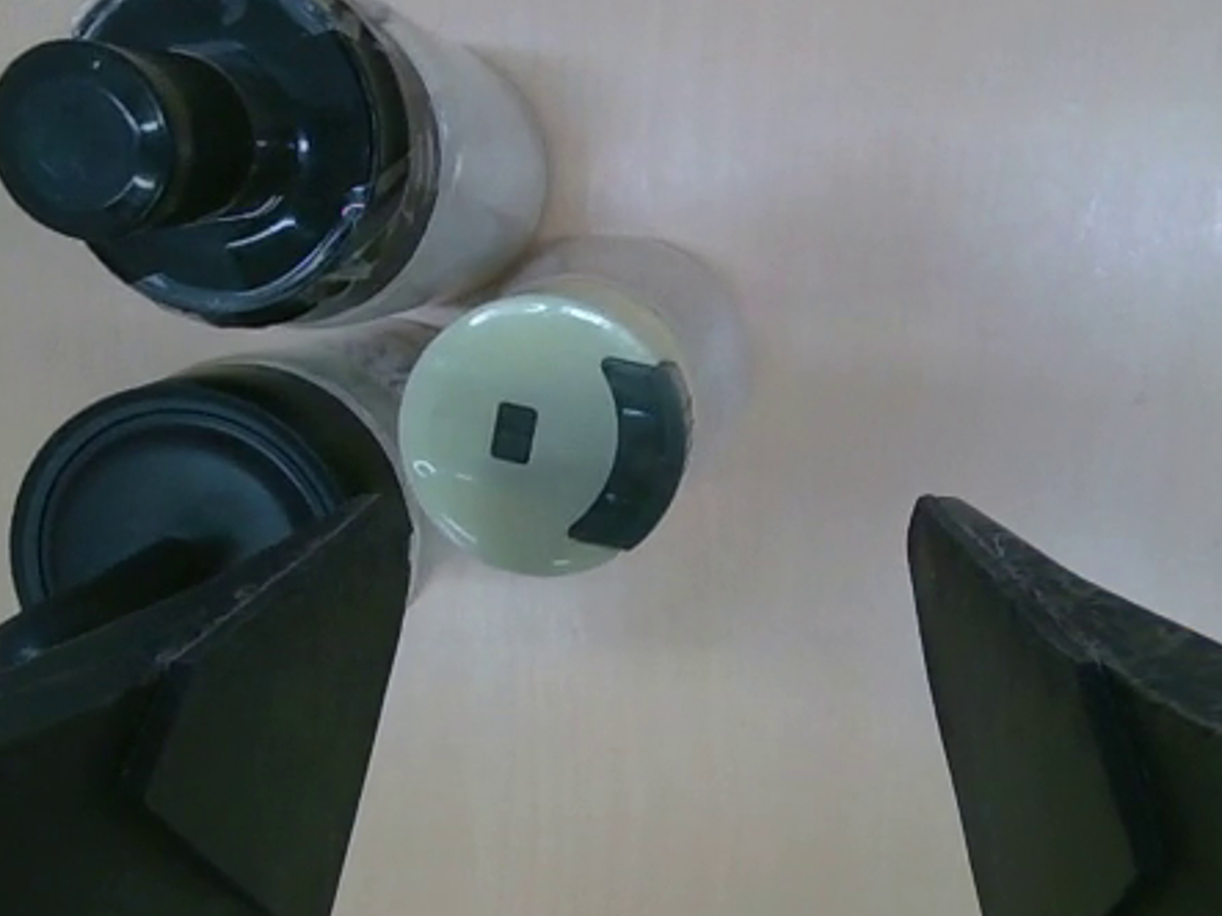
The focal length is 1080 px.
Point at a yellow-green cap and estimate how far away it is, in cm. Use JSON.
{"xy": [544, 429], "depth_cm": 17.3}
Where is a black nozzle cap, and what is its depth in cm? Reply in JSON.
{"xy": [197, 136], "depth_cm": 13.8}
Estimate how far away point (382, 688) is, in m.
0.140
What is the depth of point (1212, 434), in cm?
27.4
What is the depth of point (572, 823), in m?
0.298
